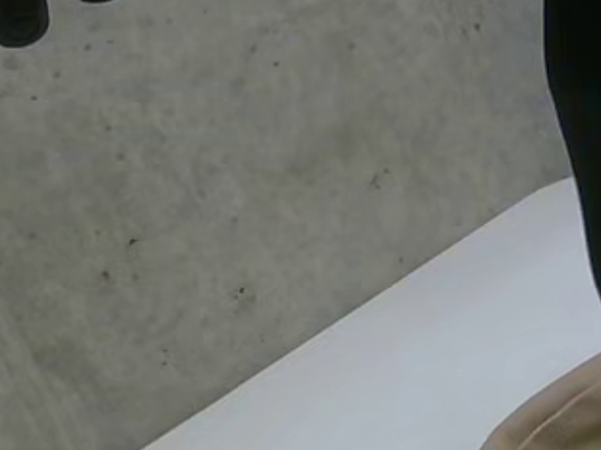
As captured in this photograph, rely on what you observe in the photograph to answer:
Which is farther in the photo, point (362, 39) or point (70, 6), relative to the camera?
point (362, 39)

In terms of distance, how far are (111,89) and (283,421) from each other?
34.1 cm

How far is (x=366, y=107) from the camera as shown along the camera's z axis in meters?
0.834

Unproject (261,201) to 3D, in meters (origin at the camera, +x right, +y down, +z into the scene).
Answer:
(-0.039, -0.022, 0.754)

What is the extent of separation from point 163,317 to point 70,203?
132 millimetres

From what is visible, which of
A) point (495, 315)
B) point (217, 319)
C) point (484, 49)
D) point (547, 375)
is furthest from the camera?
point (484, 49)

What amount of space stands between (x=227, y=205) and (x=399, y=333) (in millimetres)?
210

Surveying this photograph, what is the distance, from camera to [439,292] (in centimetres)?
70.4

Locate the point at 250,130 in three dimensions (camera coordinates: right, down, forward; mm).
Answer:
(-51, -93, 757)

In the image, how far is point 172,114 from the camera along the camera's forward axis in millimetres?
717

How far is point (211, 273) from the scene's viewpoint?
71.6cm

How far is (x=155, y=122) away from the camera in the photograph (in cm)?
70.7

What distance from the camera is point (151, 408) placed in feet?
2.193

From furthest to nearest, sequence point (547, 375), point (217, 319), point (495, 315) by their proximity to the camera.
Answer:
point (217, 319) → point (495, 315) → point (547, 375)

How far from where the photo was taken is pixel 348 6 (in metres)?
0.840

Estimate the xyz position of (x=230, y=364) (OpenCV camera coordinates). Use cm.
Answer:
(-6.7, 13.3, 71.4)

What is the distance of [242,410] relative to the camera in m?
0.634

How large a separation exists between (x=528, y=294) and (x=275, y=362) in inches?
10.20

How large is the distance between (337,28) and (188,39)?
176 millimetres

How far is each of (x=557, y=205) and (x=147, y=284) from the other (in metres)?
0.436

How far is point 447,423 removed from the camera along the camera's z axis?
1.418 ft

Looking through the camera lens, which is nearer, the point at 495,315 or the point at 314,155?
the point at 495,315

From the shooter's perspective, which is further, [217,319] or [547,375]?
[217,319]
